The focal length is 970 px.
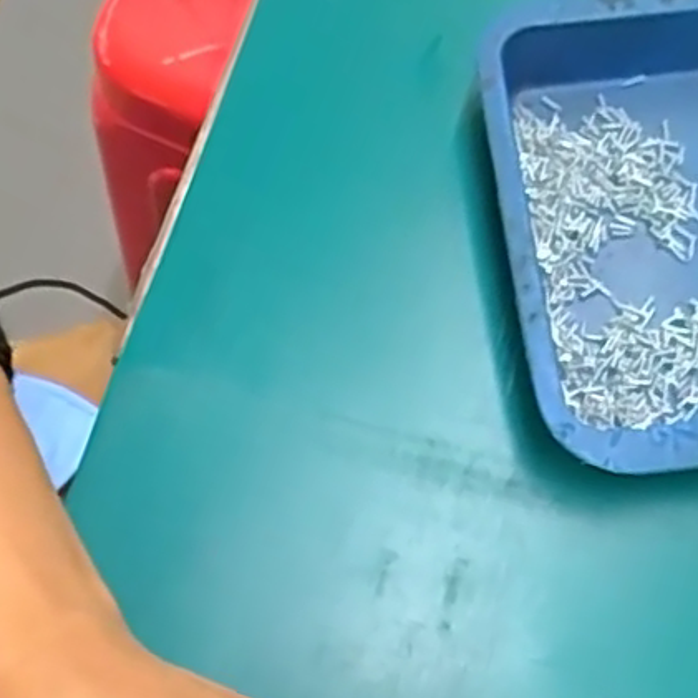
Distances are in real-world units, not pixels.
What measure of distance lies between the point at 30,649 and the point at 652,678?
0.161 meters

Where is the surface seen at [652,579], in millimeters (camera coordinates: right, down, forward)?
(85, 64, 262)

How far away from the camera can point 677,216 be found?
30.7 centimetres

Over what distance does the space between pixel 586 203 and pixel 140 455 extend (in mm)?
157

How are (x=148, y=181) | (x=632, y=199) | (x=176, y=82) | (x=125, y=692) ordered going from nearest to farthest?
(x=125, y=692) → (x=632, y=199) → (x=176, y=82) → (x=148, y=181)

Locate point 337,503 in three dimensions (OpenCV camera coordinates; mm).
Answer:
(-3, 45, 278)

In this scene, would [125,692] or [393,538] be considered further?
[393,538]

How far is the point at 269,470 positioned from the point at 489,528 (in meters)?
0.066

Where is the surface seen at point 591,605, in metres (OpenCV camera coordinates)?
(0.068, 0.071, 0.261)

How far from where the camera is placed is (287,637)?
0.261 metres

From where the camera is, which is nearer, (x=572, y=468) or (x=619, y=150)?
(x=572, y=468)

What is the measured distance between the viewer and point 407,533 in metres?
0.273

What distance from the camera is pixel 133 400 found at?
28.8cm

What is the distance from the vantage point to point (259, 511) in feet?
0.910

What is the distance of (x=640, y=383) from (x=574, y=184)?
0.224 ft

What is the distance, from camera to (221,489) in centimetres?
27.9

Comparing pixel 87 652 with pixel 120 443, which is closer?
pixel 87 652

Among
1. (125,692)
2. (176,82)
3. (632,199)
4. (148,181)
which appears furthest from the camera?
(148,181)

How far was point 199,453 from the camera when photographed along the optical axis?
0.928 feet

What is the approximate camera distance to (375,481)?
28.0 cm

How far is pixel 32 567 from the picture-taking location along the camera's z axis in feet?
0.751

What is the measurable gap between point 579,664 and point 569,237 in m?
0.129
